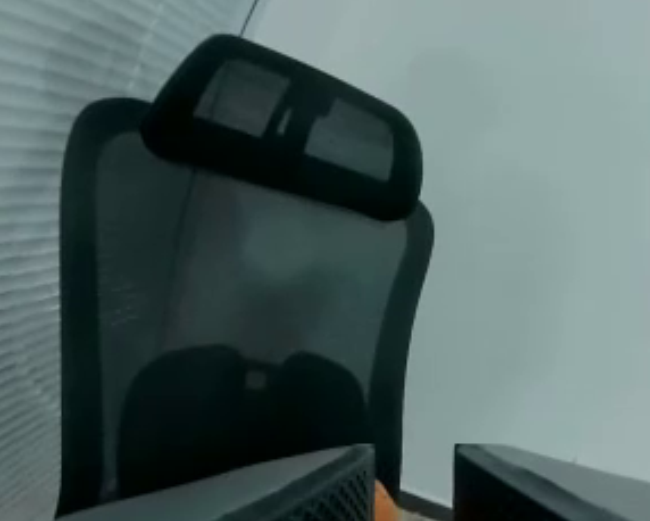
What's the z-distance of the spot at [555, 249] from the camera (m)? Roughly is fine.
0.65 m
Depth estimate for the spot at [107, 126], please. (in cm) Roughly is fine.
36 cm
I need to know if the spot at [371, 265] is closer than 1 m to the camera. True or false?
True
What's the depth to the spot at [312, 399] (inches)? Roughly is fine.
17 in
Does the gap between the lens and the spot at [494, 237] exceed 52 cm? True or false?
True
